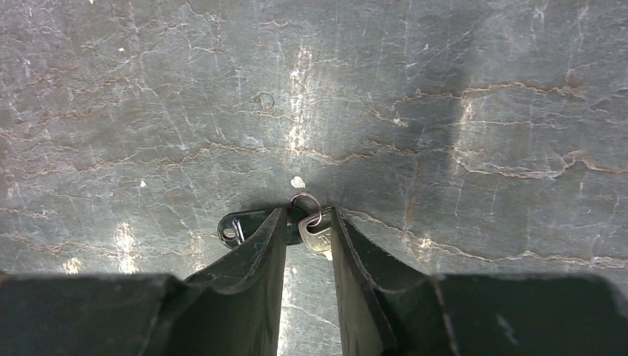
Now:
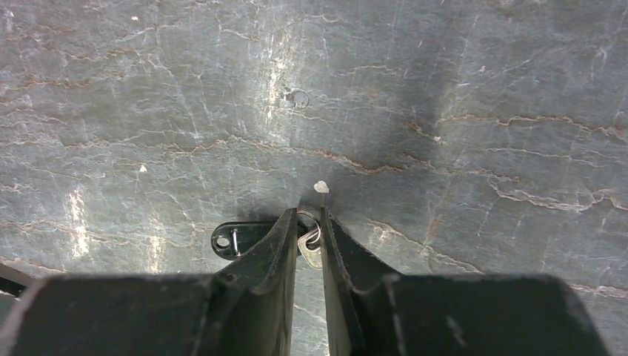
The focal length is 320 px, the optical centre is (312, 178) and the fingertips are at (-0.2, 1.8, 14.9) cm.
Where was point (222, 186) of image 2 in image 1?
[210, 192]
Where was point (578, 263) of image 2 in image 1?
[565, 234]
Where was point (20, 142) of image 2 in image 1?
[44, 172]
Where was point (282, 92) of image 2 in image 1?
[249, 96]
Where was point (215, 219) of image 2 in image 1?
[208, 225]
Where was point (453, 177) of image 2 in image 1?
[419, 157]
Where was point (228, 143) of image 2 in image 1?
[210, 150]
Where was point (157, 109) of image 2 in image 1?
[148, 127]
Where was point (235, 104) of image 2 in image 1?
[211, 113]
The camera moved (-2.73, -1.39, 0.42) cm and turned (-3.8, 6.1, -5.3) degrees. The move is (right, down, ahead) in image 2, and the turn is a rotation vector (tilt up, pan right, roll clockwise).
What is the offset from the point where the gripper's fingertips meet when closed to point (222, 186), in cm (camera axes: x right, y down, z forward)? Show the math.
Same point in image 1: (210, 192)
Lens distortion: small
With the camera's turn undone = (210, 192) rotated by (3.8, -6.1, 5.3) degrees = (171, 159)
Disparity in x = 171 − 222 = -51 px
Pixels from centre = 171 − 312 = -141 px
Depth = (focal length × move right − pixels from centre × move ahead) / disparity = (320 × (-2.73) − (-141) × 0.42) / (-51) = (-873.6 − (-59.22)) / (-51) = -814.38 / (-51) = 16.0 cm
Right of the camera = (x − centre x) × depth / focal length = (222 − 312) × 16.0 / 320 = -4.5 cm
Down from the camera = (y − centre y) × depth / focal length = (186 − 178) × 16.0 / 320 = 0.4 cm
From the fingertips = (right, down, depth) − fingertips = (-4.5, 0.4, 16.0) − (-0.2, 1.8, 14.9) = (-4.3, -1.4, 1.1) cm
Would closing now pinch that exact spot? no
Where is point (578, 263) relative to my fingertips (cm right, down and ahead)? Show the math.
Same point in image 1: (565, 234)
Lens distortion: small
With the camera's turn undone = (565, 234) rotated by (3.8, -6.1, 5.3) degrees = (507, 229)
Disparity in x = 507 − 578 = -71 px
Pixels from centre = 507 − 312 = 195 px
Depth = (focal length × move right − pixels from centre × move ahead) / disparity = (320 × (-2.73) − 195 × 0.42) / (-71) = (-873.6 − 81.9) / (-71) = -955.5 / (-71) = 13.5 cm
Right of the camera ≈ 11.4 cm
Down from the camera ≈ 3.6 cm
From the fingertips = (right, down, depth) − fingertips = (11.4, 3.6, 13.5) − (-0.2, 1.8, 14.9) = (11.6, 1.8, -1.4) cm
Would closing now pinch that exact spot? no
